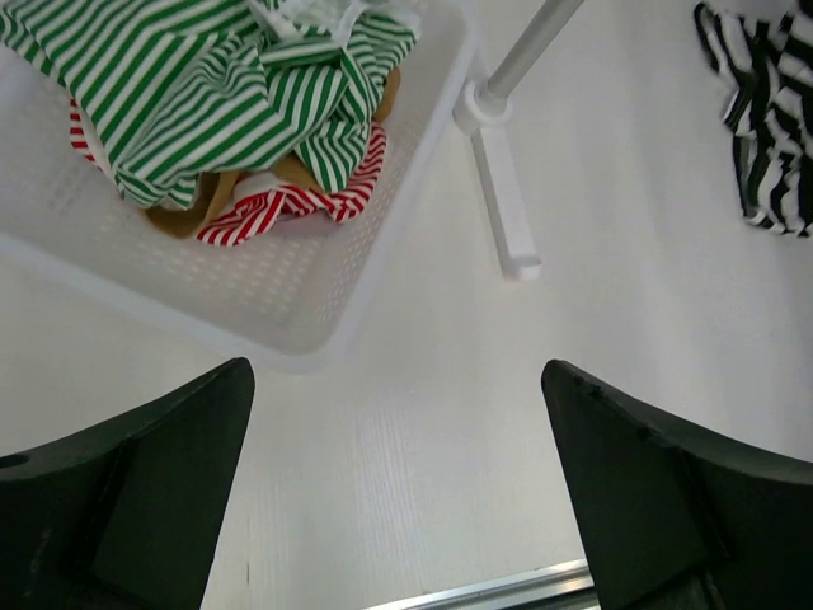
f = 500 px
### Whether the laundry basket at pixel <277, 299> is to the gripper's right.
A: Yes
B: No
B: No

### In this wrist-cam shot, is the striped cloth at pixel <187, 89> right of the fingers?
A: Yes
B: No
B: No

### How far should the end effector advance along its axis to be level with the laundry basket at pixel <277, 299>?
A: 53.2cm
B: 87.1cm
C: 19.8cm
D: 32.5cm
C: 19.8cm

